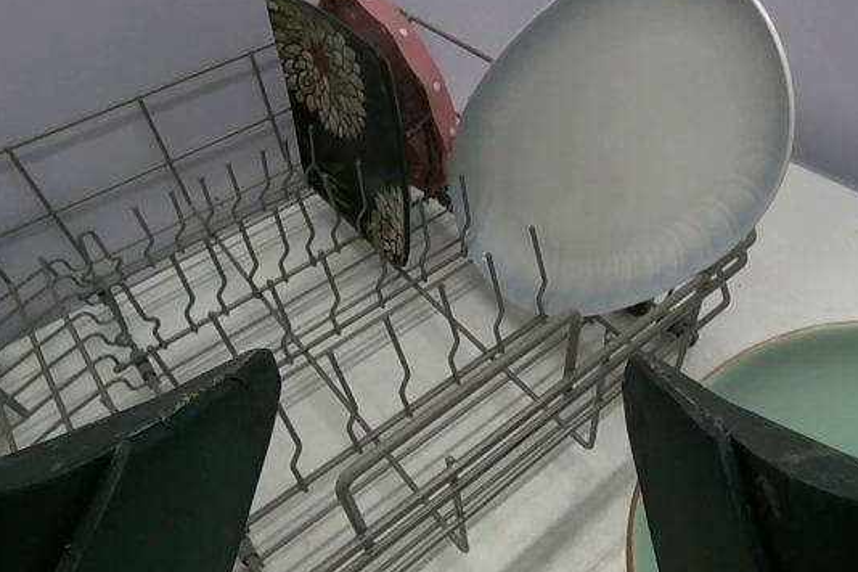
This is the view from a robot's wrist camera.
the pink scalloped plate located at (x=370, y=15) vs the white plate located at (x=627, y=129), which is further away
The pink scalloped plate.
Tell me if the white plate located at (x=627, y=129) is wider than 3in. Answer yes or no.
Yes.
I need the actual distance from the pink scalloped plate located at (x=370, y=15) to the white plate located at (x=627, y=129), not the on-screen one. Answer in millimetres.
222mm.
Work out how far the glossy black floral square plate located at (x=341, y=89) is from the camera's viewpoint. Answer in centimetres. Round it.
51cm.
